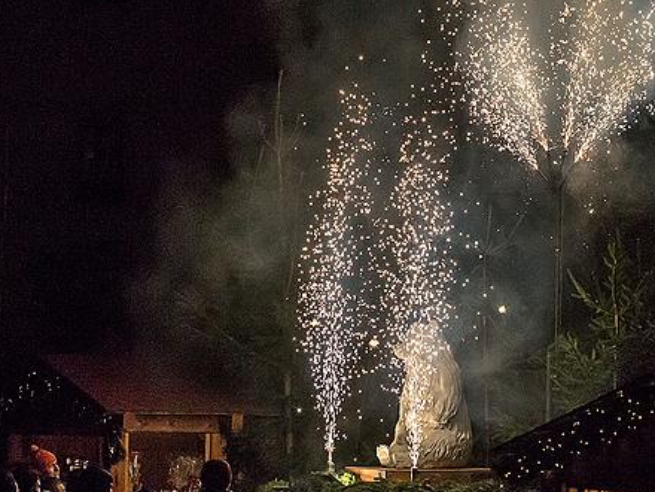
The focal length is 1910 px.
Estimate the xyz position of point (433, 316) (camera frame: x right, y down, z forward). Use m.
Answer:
(1.66, 1.10, 29.79)

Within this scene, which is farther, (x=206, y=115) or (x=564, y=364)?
(x=206, y=115)

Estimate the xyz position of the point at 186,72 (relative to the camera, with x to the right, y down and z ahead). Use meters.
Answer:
(-2.33, -2.88, 31.82)

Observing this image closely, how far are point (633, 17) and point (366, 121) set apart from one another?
5535mm

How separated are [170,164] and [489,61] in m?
5.85

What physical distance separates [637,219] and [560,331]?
7.17 feet

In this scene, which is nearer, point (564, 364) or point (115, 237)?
point (564, 364)

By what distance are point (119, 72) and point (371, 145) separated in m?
4.32

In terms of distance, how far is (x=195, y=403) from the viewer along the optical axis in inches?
994

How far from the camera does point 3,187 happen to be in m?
31.0

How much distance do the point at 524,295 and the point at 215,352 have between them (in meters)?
5.75

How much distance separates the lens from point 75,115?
3117cm

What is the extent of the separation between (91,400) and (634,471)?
10464mm

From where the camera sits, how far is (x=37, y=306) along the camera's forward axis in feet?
101

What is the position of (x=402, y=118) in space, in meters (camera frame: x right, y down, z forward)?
(1.22, -2.07, 31.05)

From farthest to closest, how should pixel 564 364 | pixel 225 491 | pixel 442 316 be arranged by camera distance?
pixel 442 316 > pixel 564 364 > pixel 225 491

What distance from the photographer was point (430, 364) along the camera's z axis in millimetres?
24497

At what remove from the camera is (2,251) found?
101ft

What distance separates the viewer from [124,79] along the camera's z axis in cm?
3151

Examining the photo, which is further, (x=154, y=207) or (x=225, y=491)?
(x=154, y=207)

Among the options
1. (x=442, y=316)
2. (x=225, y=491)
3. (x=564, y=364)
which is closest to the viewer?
(x=225, y=491)

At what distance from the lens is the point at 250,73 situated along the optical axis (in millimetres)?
32120

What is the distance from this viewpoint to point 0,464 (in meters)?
22.3
